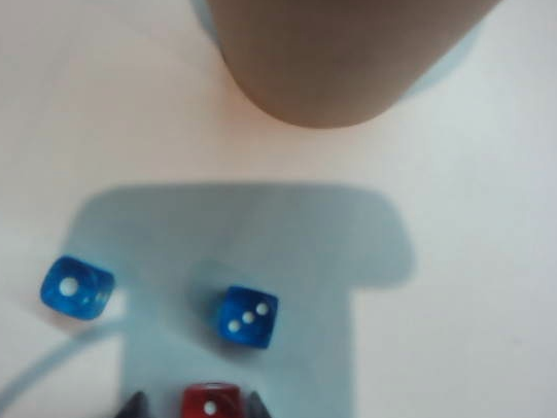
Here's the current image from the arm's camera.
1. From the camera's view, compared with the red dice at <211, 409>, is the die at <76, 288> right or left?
left
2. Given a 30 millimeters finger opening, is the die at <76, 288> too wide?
No
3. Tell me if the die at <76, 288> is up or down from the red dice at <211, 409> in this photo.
up
